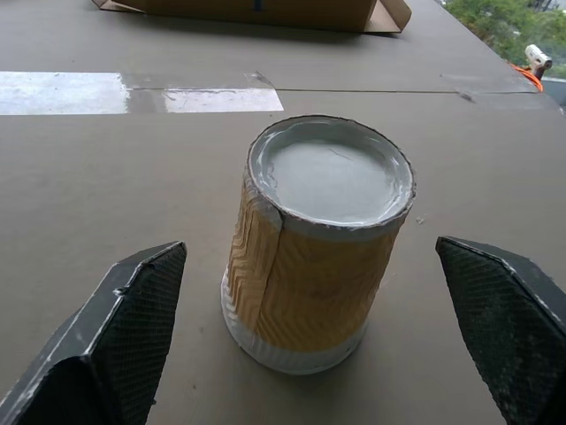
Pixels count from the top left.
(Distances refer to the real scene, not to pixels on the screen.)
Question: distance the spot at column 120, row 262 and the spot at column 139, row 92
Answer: About 0.231 m, straight-line.

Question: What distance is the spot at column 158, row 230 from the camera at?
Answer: That's 0.183 m.

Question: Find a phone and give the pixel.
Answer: The camera can't see the phone from here.

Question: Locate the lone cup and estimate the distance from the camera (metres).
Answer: column 314, row 243, 0.094 m

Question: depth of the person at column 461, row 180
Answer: I can't tell, because I don't see any person.

